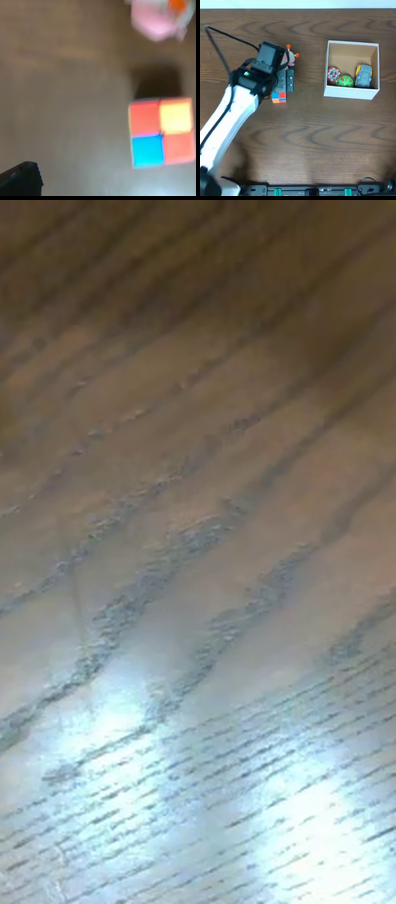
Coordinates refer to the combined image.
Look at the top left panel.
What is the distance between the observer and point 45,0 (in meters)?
0.267

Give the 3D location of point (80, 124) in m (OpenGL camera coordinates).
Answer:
(-0.015, -0.025, -0.263)

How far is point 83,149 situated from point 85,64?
82mm

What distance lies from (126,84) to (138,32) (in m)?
0.052

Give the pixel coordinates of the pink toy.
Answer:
(169,1)

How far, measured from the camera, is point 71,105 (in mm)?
265

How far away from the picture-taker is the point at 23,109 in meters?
0.274

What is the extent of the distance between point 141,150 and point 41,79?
125mm

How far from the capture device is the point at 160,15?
20.2cm

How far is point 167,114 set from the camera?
0.197 m

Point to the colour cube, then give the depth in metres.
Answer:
[162,132], 0.198 metres

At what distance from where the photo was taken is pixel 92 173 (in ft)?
0.861

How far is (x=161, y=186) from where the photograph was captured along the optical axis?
24.9 cm

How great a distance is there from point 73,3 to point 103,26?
0.038 metres

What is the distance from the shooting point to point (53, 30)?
0.266 metres

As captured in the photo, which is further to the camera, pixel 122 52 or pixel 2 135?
pixel 2 135

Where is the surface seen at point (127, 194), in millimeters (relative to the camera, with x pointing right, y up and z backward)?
(30, -94, -256)

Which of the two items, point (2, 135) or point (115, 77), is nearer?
point (115, 77)
